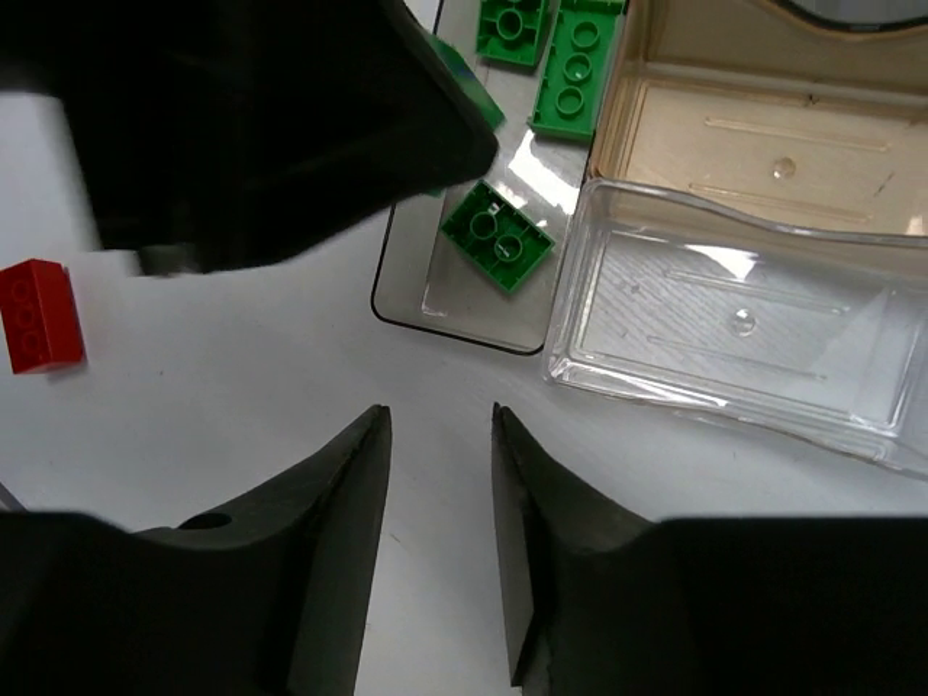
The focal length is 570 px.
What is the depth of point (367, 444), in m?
0.12
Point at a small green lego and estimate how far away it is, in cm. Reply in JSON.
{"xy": [511, 25], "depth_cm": 27.9}
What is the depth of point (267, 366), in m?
0.32
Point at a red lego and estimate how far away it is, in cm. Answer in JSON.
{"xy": [36, 297], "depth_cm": 33.3}
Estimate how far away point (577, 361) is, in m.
0.28
